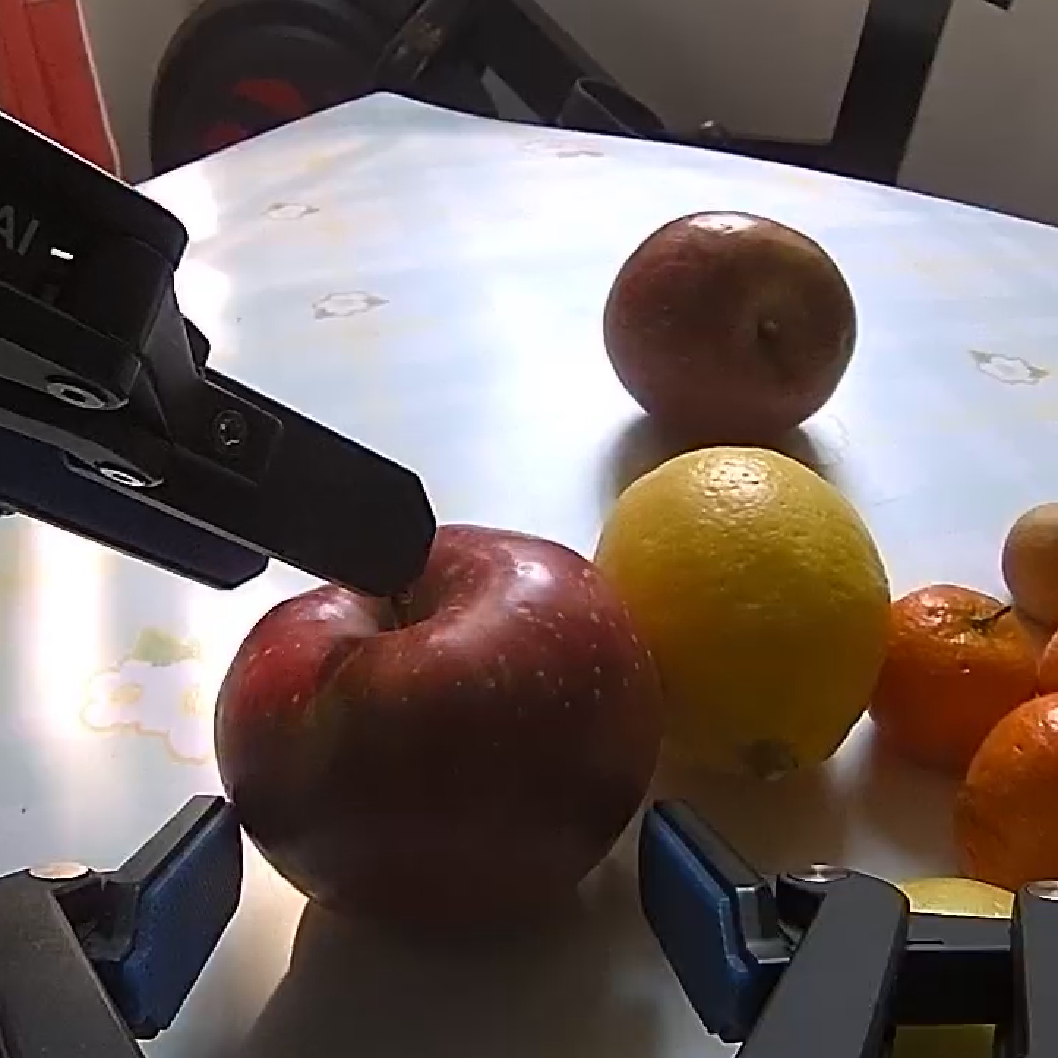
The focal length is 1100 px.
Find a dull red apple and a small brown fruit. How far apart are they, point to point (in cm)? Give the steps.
Dull red apple: pixel (728, 318), depth ≈ 25.7 cm
Small brown fruit: pixel (1057, 559), depth ≈ 21.0 cm
Offset in the image plane ≈ 8.6 cm
Depth offset = 25.7 - 21.0 = 4.7 cm
Distance = √(offset in the image plane² + depth offset²) = √(8.6² + 4.7²) = 9.8 cm
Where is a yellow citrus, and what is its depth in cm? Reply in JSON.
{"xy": [744, 603], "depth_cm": 17.3}
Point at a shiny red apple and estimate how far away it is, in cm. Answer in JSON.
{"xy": [435, 714], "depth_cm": 12.3}
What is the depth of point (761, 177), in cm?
46.8
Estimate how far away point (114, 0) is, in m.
1.160
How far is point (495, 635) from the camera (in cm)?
12.8
